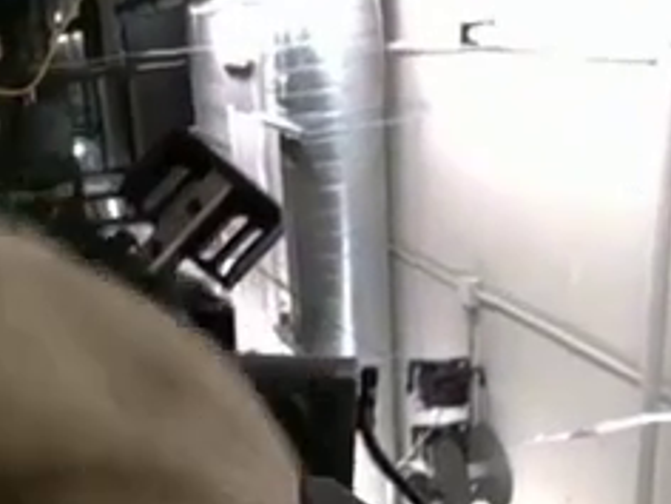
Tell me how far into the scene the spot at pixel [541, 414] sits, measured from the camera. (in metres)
~3.990m
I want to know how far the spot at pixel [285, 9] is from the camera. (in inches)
~197.7in
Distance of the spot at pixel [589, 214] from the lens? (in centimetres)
~358.4cm
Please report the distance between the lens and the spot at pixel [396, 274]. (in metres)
~5.099m
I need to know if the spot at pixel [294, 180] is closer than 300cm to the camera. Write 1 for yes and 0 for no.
0
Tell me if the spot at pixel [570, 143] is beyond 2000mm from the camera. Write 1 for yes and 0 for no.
1
